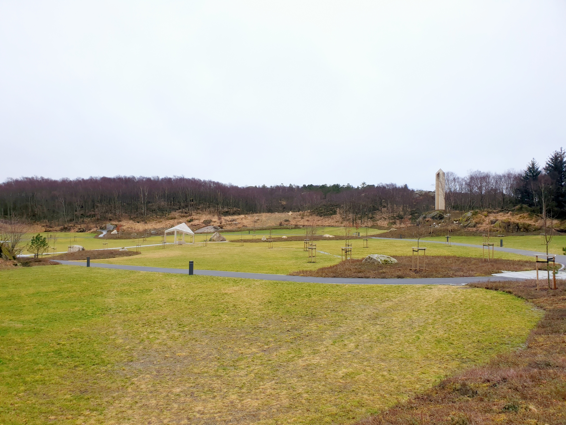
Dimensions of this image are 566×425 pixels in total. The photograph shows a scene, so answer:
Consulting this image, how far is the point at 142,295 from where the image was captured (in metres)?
13.9

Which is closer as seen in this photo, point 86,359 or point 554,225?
point 86,359

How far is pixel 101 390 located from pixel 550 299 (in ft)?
43.3

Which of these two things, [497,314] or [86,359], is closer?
[86,359]

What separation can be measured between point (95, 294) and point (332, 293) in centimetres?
960

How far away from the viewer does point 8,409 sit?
554 centimetres

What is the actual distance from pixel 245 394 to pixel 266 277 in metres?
11.5

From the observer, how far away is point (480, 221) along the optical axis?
48031 millimetres

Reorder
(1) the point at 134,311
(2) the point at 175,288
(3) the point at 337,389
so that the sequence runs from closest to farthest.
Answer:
(3) the point at 337,389, (1) the point at 134,311, (2) the point at 175,288

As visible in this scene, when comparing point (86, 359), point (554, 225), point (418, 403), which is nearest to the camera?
point (418, 403)

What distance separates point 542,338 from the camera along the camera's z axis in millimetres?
7652

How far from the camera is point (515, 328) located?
9.04 metres

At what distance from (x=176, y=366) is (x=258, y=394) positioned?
2299 mm

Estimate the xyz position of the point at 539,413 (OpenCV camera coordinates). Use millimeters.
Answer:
(2860, 2240, 3816)

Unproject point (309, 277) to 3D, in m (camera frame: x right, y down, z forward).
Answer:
(1.38, 3.37, 17.84)

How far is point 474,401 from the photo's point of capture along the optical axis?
4.68m

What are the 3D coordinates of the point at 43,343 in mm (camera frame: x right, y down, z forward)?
(-5979, 3260, 8531)

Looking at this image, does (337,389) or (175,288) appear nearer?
(337,389)

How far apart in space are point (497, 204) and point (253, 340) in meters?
85.8

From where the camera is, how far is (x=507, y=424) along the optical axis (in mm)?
3705

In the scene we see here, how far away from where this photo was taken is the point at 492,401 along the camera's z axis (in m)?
4.50

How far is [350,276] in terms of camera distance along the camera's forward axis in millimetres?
17703

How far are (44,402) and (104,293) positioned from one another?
29.3ft
